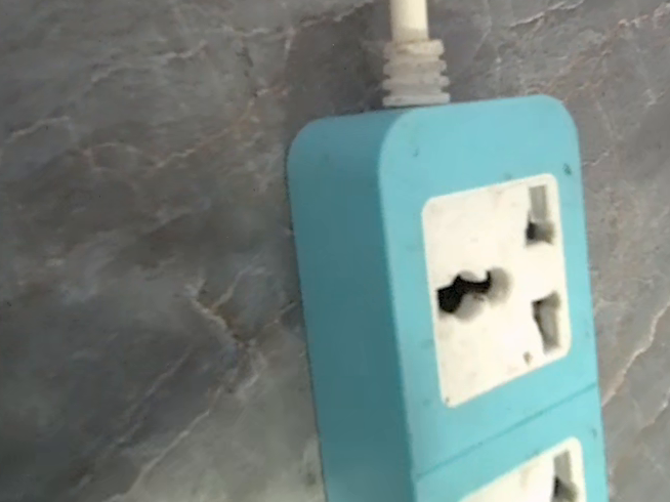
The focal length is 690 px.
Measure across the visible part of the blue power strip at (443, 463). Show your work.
Actual span: about 5.6 cm
Endpoints: (323, 475), (604, 448)
Apparent span = sqrt((604 - 323)^2 + (475 - 448)^2) = 282 px
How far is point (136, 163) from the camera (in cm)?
11.6
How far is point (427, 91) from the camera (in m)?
0.133
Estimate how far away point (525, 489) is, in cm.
12.8
